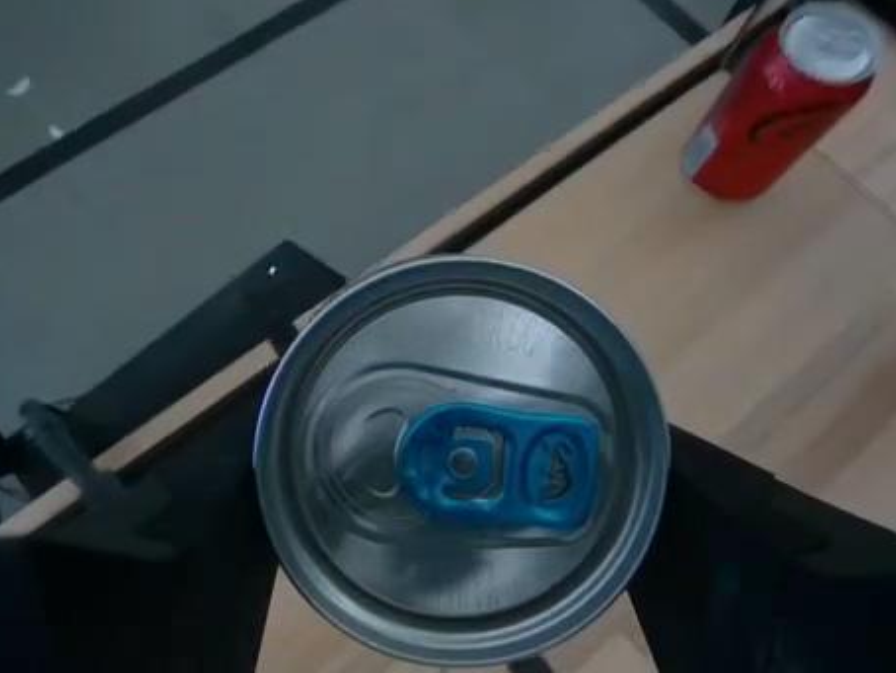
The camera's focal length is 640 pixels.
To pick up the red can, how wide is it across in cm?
I'd estimate 6.0 centimeters.
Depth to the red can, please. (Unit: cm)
About 34.6 centimeters from the camera.
